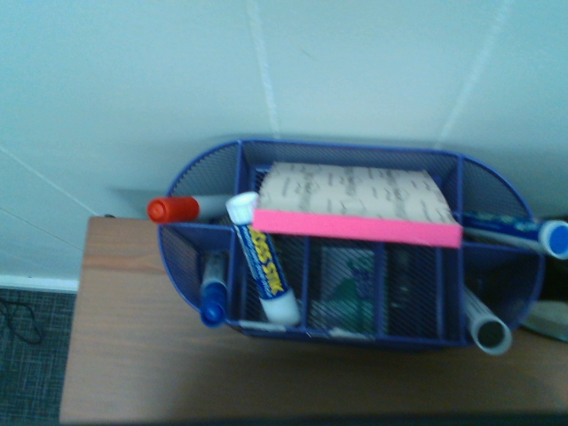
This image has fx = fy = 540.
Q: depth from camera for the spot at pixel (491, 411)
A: Somewhere near 38 centimeters.
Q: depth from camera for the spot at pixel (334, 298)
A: Somewhere near 37 centimeters.
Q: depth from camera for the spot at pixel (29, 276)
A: Somewhere near 111 centimeters.
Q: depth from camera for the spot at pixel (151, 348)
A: Somewhere near 40 centimeters.
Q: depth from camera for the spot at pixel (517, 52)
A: Somewhere near 24 centimeters.
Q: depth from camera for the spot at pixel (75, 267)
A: Somewhere near 93 centimeters.
